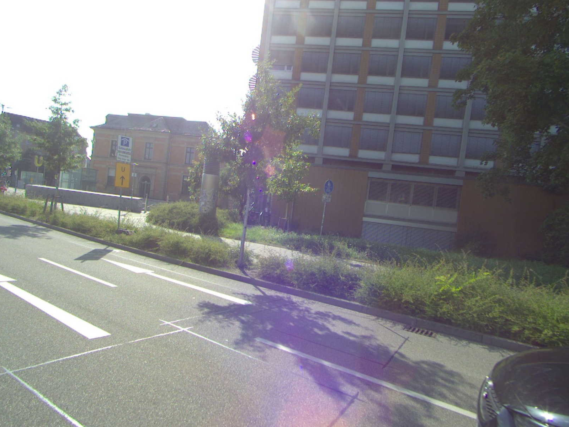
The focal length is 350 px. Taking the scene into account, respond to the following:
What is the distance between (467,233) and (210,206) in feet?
50.1

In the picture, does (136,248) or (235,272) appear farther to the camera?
(136,248)

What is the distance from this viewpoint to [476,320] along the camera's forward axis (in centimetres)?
606

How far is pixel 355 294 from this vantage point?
7.21m

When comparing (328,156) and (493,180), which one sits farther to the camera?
(328,156)

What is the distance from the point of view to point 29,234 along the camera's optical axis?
11.5m

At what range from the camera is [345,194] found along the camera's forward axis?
79.3 feet

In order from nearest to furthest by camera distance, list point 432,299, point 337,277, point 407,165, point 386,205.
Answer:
point 432,299
point 337,277
point 386,205
point 407,165

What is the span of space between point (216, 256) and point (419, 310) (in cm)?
528

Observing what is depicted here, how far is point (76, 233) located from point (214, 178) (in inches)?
297

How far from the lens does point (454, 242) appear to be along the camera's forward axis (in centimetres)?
2231

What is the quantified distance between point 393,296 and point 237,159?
17.5 ft

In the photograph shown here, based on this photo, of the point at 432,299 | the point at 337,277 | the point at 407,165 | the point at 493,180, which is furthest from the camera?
the point at 407,165

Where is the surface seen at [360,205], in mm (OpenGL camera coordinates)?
(5068, 491, -23990)

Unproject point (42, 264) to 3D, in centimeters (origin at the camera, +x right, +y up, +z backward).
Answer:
(-514, -104, -717)

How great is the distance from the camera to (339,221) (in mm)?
24196

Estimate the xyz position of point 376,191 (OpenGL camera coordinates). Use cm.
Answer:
(614, 143, -2405)

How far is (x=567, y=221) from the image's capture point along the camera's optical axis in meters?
20.2

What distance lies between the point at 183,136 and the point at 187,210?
3476cm

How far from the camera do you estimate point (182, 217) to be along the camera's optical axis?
61.5ft

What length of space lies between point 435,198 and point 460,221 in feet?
6.72

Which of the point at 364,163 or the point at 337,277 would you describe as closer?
the point at 337,277

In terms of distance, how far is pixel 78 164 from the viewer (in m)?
16.0
